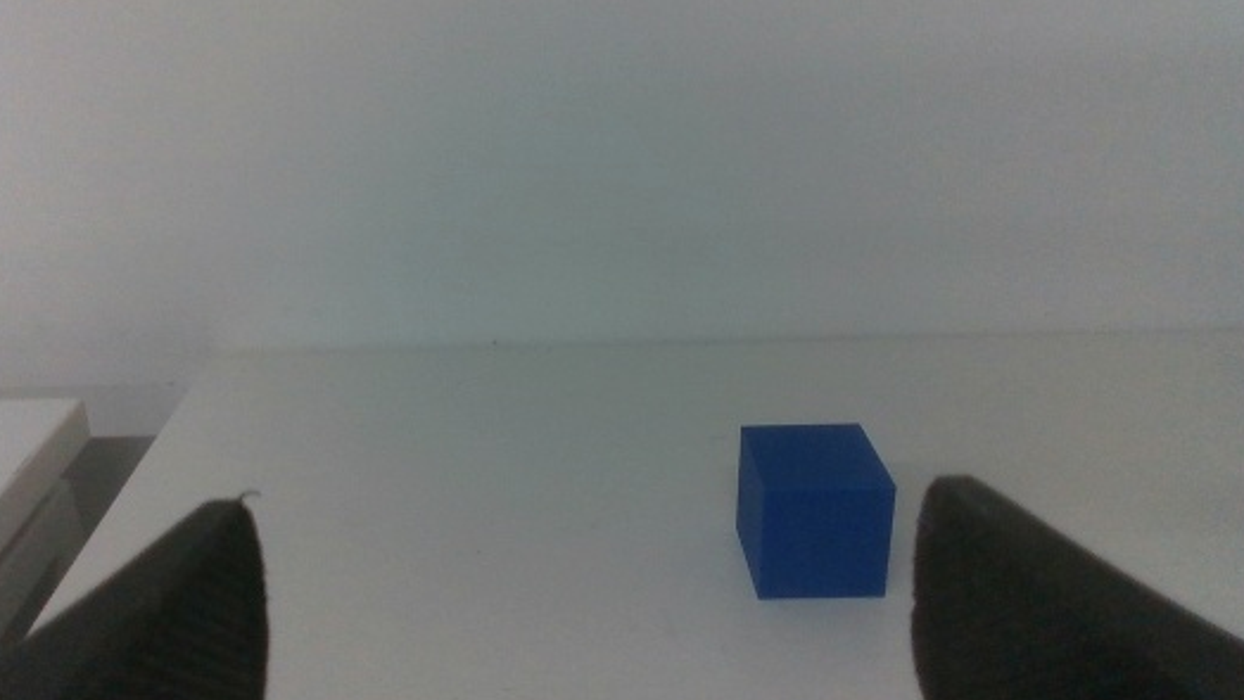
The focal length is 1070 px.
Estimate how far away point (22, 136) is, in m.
0.611
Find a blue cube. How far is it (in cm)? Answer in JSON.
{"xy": [815, 480], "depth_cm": 41.5}
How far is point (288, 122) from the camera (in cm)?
60.8
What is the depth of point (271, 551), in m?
0.468
